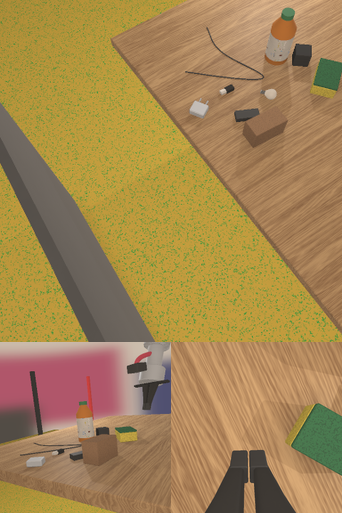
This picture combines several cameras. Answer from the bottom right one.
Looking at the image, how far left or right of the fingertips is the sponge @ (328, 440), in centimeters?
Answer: 9.2 cm right
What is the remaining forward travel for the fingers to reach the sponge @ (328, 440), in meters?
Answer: approx. 0.063 m
